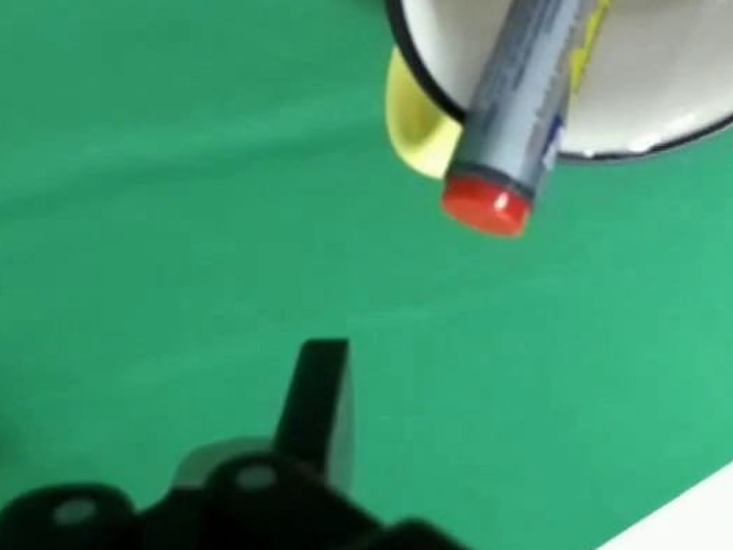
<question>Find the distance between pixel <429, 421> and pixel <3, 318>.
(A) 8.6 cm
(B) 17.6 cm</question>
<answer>B</answer>
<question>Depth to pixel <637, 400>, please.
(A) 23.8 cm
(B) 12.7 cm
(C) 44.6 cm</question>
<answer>C</answer>
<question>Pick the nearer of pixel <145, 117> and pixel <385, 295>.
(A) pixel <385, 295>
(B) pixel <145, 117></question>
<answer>B</answer>
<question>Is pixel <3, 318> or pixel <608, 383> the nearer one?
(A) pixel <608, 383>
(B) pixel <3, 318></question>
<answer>B</answer>
